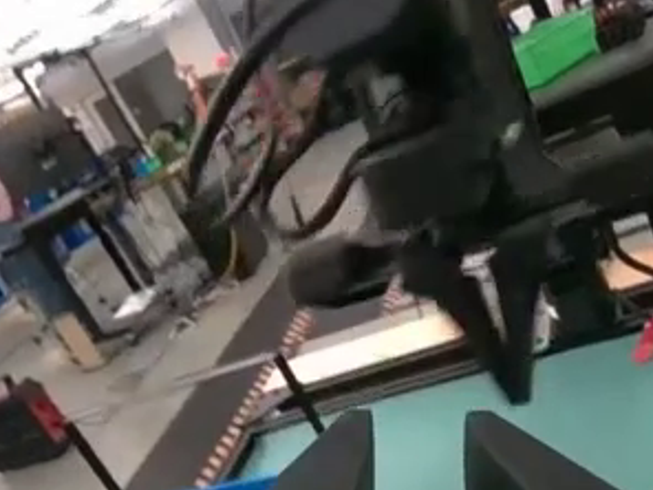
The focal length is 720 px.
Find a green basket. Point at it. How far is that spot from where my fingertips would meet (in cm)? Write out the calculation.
Where the fingertips would meet: pixel (421, 440), depth ≈ 11.0 cm
Green basket: pixel (557, 43), depth ≈ 94.7 cm
Forward = object depth − fingertip depth = 94.7 − 11.0 = 83.7 cm
Right of the fingertips ≈ 25.9 cm
Down from the fingertips ≈ -38.1 cm
Straight-line distance = √(forward² + right² + down²) = √(83.7² + 25.9² + (-38.1)²) = 95.5 cm
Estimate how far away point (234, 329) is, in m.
3.77
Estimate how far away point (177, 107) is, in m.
5.02
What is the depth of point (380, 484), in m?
0.61
